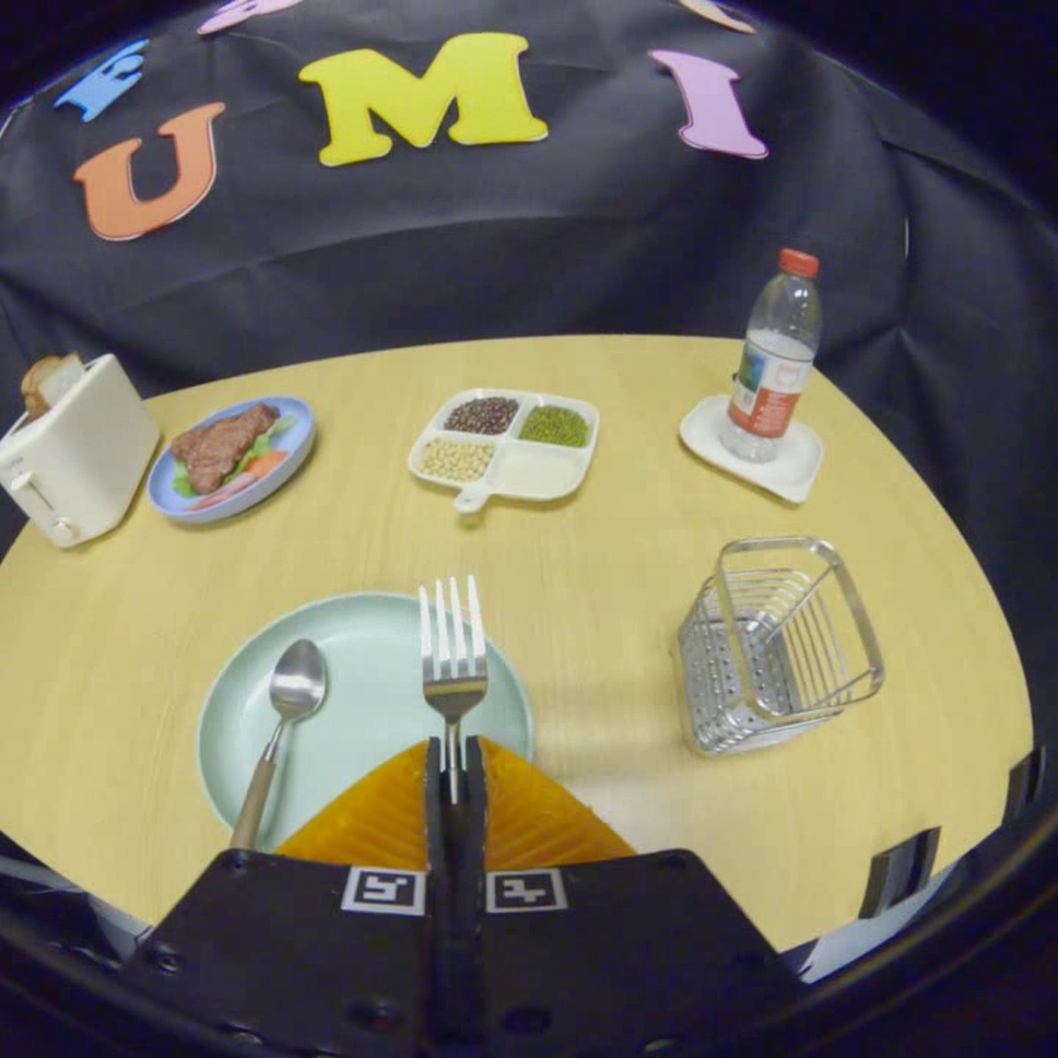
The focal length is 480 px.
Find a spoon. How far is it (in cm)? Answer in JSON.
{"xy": [299, 681], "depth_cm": 27.2}
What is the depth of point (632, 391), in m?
0.487
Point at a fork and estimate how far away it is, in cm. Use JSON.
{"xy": [454, 666], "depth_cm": 16.2}
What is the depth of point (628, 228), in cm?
57.0
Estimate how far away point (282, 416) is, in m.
0.493
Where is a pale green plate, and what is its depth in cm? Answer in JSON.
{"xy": [376, 717], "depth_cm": 25.8}
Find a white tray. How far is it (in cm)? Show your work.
Position in the image: (513, 450)
Endpoints: (410, 451), (594, 451)
Span in the image = 594 - 410 = 184 px
Actual span ~ 16.5 cm
Distance from the camera = focal length * actual span / span in the image = 480 * 16.5 / 184 = 43.0 cm
